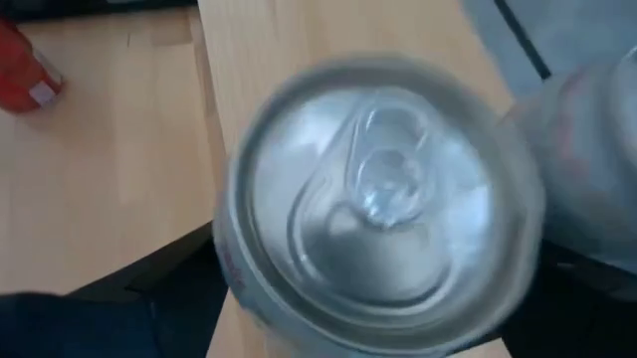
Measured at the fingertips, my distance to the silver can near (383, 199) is 3.9 centimetres.
